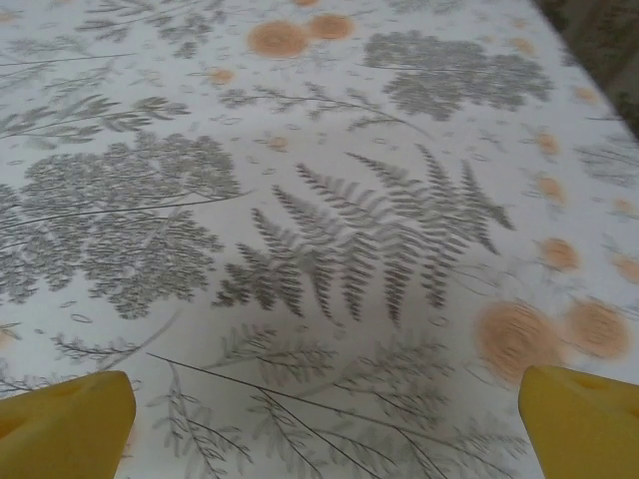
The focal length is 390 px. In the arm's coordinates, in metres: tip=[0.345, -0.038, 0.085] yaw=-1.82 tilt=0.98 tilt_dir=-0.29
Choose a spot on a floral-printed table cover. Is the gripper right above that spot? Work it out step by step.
Floral-printed table cover: pixel (322, 217)
Going straight down, the gripper lands at: (314, 421)
Error right in the image ≈ 0.004 m
Error up in the image ≈ 0.096 m
Image right, in the arm's axes = (cos(yaw), sin(yaw)) = (cos(-1.82), sin(-1.82)) = (-0.247, -0.969)
Image up, in the arm's axes = (-sin(yaw), cos(yaw)) = (0.969, -0.247)
Move = error right * image right + error up * image up = 0.004 * (-0.247, -0.969) + 0.096 * (0.969, -0.247) = (0.092, -0.028) m
New position = tip + move = (0.345, -0.038) + (0.092, -0.028) = (0.437, -0.066) m
Length of the move = sqrt(0.092^2 + (-0.028)^2) = 0.096 m
Lined up (within 0.02 m)? 0.096 >= 0.02, so no
